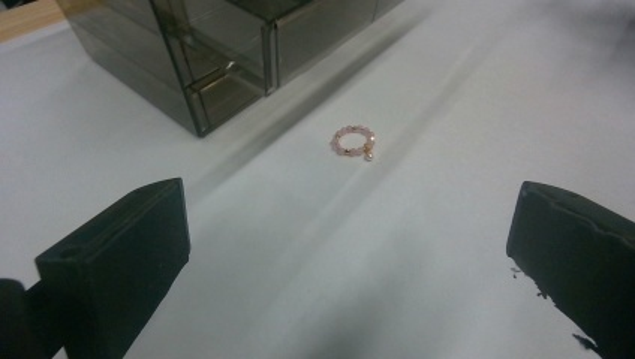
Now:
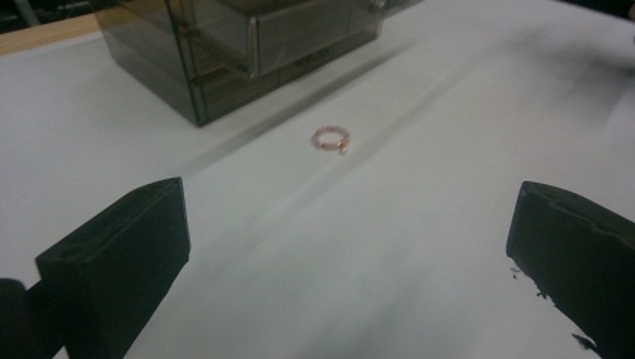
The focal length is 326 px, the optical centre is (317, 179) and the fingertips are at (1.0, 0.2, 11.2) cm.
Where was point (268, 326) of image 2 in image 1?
out of view
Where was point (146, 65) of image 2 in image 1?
[127, 64]
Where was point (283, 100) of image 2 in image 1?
[293, 96]
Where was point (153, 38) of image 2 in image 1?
[133, 34]
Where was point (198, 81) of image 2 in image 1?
[195, 86]
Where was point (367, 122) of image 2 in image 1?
[390, 117]
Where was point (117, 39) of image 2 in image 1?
[87, 32]
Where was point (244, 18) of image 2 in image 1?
[261, 22]
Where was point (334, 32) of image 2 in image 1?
[360, 21]
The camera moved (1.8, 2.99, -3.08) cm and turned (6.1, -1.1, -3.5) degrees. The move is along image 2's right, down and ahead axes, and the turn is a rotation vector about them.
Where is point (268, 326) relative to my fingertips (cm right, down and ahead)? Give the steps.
Same point in image 1: out of view, so can't triangulate
Estimated depth: about 15.4 cm
Right of the camera = (x - centre x) * depth / focal length = (268 - 317) * 15.4 / 326 = -2.3 cm
Down from the camera = (y - centre y) * depth / focal length = (326 - 179) * 15.4 / 326 = 6.9 cm
Offset = (right, down, depth) - fingertips = (-2.3, 6.9, 15.4) - (1.0, 0.2, 11.2) = (-3.3, 6.7, 4.2) cm
If I closed now, would that point be between the fingertips? no
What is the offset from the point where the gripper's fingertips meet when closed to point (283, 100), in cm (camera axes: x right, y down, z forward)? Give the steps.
Same point in image 1: (293, 96)
Lens distortion: small
Corrected for the turn = (293, 96) rotated by (-6.1, 1.1, 3.5) degrees = (304, 131)
Shift in y = 131 - 100 = 31 px
Pixels from centre = 131 - 179 = -48 px
Depth = (focal length * move down - pixels from centre * move ahead) / shift = (326 * 2.99 - (-48) * (-3.08)) / 31 = (974.74 - 147.84) / 31 = 826.9 / 31 = 26.7 cm
Right of the camera = (x - centre x) * depth / focal length = (283 - 317) * 26.7 / 326 = -2.8 cm
Down from the camera = (y - centre y) * depth / focal length = (100 - 179) * 26.7 / 326 = -6.5 cm
Offset = (right, down, depth) - fingertips = (-2.8, -6.5, 26.7) - (1.0, 0.2, 11.2) = (-3.8, -6.7, 15.5) cm
If I closed now, would that point be between the fingertips? no
